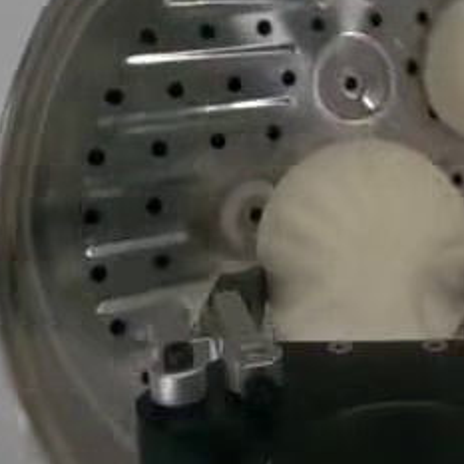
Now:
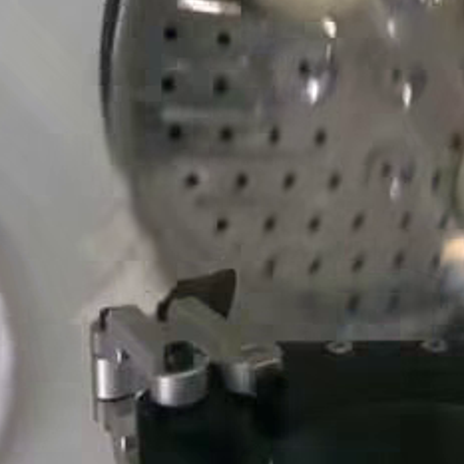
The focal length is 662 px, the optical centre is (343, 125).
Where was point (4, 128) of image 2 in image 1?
out of view
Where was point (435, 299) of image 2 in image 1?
out of view
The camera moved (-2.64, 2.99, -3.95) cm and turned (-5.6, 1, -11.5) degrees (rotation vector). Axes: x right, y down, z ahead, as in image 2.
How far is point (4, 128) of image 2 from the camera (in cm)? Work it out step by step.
Same point in image 1: out of view, so can't triangulate
Depth ≈ 42.0 cm
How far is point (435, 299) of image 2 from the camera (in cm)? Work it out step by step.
Same point in image 1: out of view, so can't triangulate
Depth ≈ 37.0 cm
